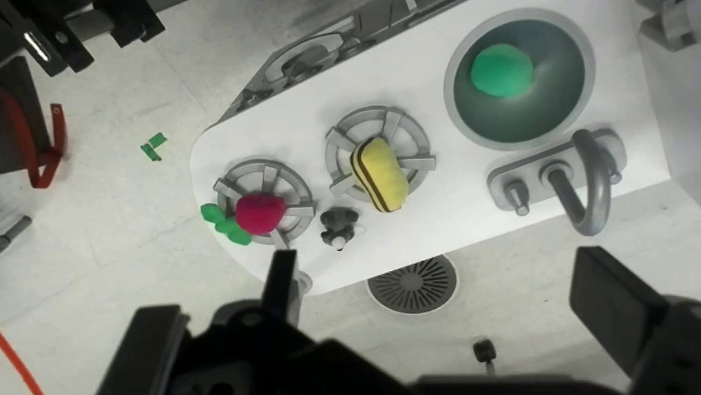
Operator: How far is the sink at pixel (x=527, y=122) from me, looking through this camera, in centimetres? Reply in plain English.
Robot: From the viewpoint of this photo, the sink at pixel (x=527, y=122) is 62.2 centimetres away.
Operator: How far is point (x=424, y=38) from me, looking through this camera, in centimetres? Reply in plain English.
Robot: From the viewpoint of this photo, point (x=424, y=38) is 57.8 centimetres away.
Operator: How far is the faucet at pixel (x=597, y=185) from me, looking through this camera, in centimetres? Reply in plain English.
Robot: From the viewpoint of this photo, the faucet at pixel (x=597, y=185) is 46.4 centimetres away.
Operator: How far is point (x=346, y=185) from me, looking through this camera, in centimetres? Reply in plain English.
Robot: From the viewpoint of this photo, point (x=346, y=185) is 65.7 centimetres away.
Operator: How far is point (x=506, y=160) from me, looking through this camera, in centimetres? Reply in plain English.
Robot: From the viewpoint of this photo, point (x=506, y=160) is 64.0 centimetres away.
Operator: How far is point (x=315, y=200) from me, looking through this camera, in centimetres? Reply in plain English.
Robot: From the viewpoint of this photo, point (x=315, y=200) is 69.1 centimetres away.
